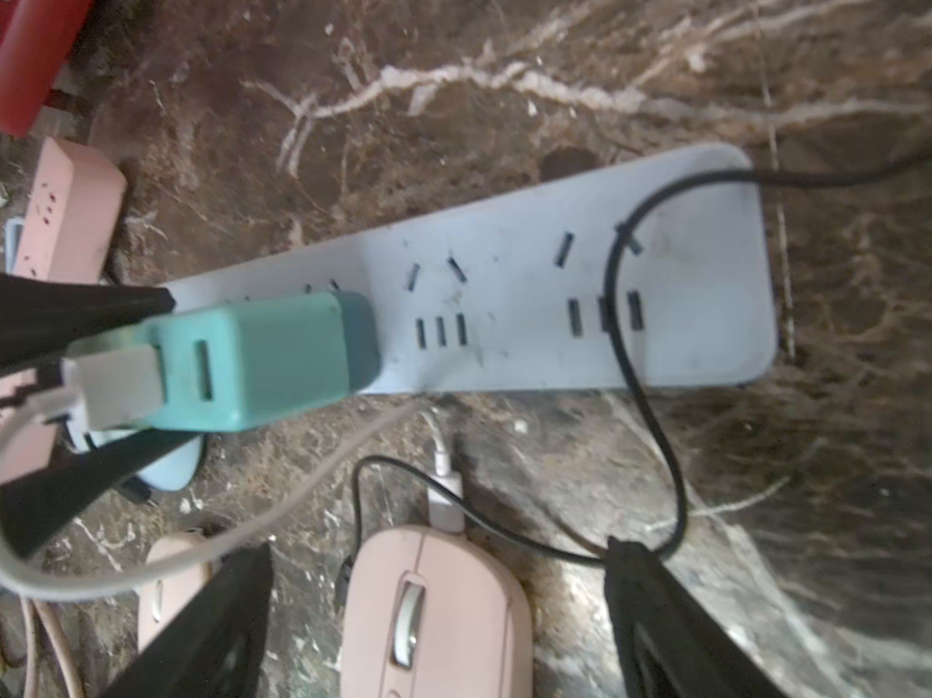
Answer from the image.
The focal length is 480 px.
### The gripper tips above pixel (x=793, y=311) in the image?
no

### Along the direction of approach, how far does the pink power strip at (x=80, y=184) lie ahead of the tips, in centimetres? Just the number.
18.1

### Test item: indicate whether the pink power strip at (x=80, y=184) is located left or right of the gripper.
left

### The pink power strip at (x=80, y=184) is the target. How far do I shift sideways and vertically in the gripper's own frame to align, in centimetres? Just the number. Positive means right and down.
[-18.7, -2.5]

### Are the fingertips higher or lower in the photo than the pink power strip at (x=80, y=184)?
lower

